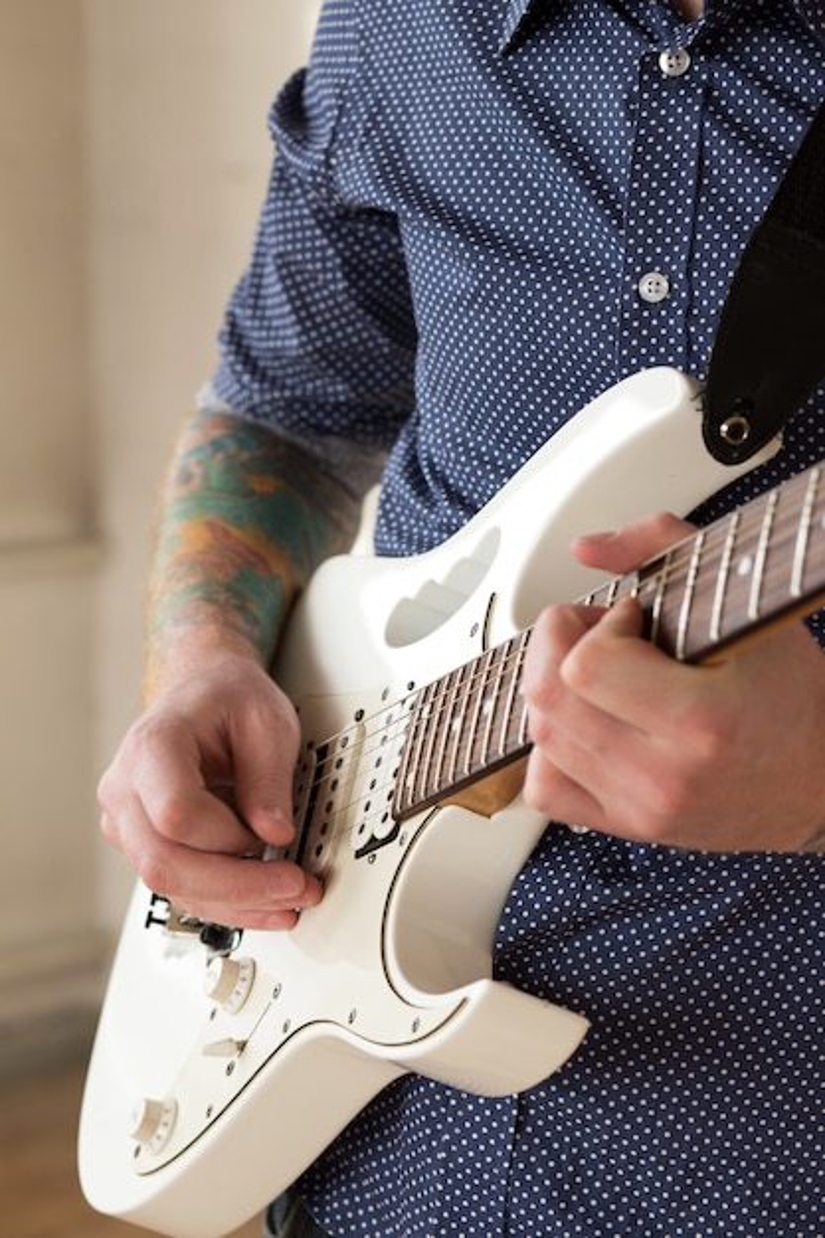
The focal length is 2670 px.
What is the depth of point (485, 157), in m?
1.301
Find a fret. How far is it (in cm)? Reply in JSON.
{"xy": [723, 576], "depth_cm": 102.1}
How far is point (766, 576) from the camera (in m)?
0.996
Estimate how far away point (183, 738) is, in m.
1.326
